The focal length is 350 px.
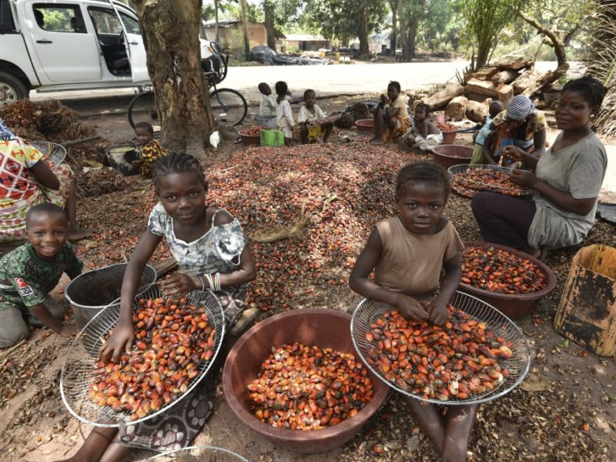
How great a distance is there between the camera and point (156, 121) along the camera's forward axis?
8.68 meters

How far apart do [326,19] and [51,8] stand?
87.7 ft

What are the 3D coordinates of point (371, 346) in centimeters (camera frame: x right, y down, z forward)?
(34, 61, 187)

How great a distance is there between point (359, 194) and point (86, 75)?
7.74 meters

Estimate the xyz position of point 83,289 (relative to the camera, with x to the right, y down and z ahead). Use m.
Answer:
(-1.59, 0.41, 2.58)

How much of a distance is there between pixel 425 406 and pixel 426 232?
90cm

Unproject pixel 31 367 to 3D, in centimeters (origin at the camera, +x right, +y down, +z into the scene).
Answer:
(-183, 90, 242)

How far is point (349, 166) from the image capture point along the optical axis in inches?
185

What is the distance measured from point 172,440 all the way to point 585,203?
3.20m

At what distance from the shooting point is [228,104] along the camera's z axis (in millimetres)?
10146

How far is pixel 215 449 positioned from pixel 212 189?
10.1 ft

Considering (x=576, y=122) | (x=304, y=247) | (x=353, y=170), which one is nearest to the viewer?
(x=576, y=122)

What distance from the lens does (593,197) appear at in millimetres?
2598

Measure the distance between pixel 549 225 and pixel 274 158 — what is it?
134 inches

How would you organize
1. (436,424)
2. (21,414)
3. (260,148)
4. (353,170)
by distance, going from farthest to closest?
(260,148) > (353,170) > (21,414) > (436,424)

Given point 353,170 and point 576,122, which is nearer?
point 576,122

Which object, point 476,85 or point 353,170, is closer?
point 353,170

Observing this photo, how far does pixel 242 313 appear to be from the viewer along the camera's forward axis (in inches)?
91.9

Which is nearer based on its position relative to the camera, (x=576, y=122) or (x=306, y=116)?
(x=576, y=122)

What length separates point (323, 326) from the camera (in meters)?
2.21

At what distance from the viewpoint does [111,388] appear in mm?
1731

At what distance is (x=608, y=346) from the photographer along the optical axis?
2288mm

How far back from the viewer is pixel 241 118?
28.9ft
